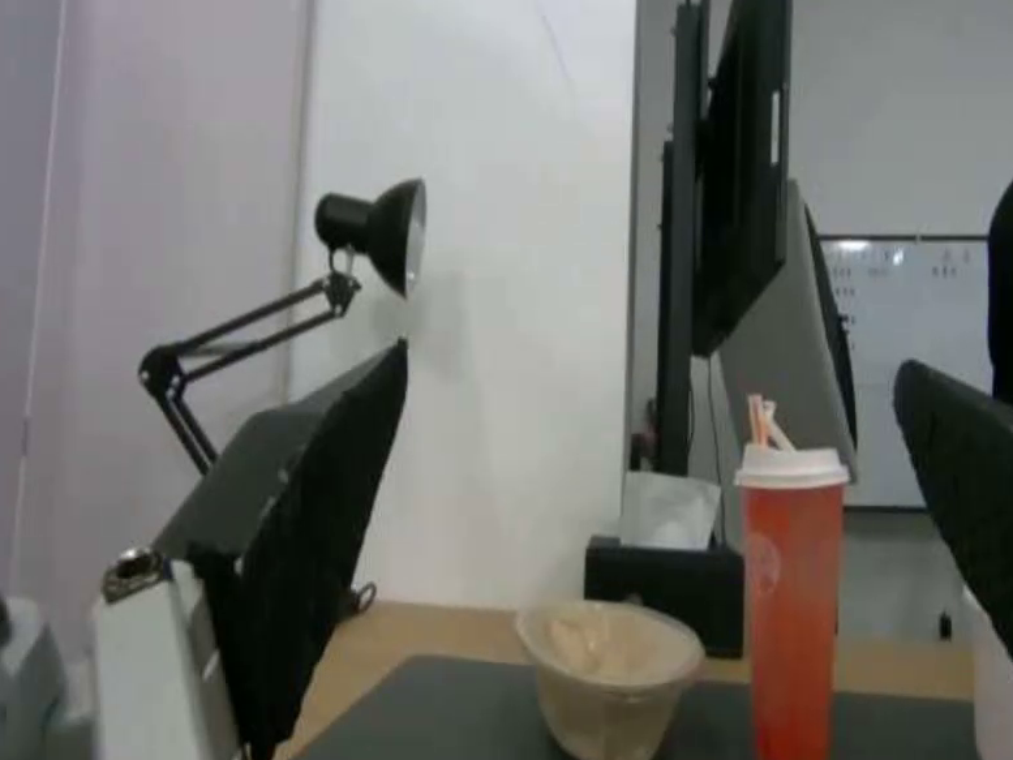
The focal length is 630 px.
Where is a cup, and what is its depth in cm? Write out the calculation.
Location: (794, 489)
Endpoints: (746, 609), (835, 615)
Apparent size = √((835 − 746)² + (615 − 609)²) = 89 px
True size ≈ 6.8 cm
Depth = focal length × true size / apparent size = 630 × 6.8 / 89 = 48.1 cm
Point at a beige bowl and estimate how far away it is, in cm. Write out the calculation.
Location: (589, 695)
Endpoints: (519, 637), (673, 714)
Apparent size = √((673 − 519)² + (714 − 637)²) = 172 px
True size ≈ 13.2 cm
Depth = focal length × true size / apparent size = 630 × 13.2 / 172 = 48.3 cm
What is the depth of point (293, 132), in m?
0.99
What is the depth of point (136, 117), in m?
1.01
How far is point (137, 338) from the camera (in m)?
0.99
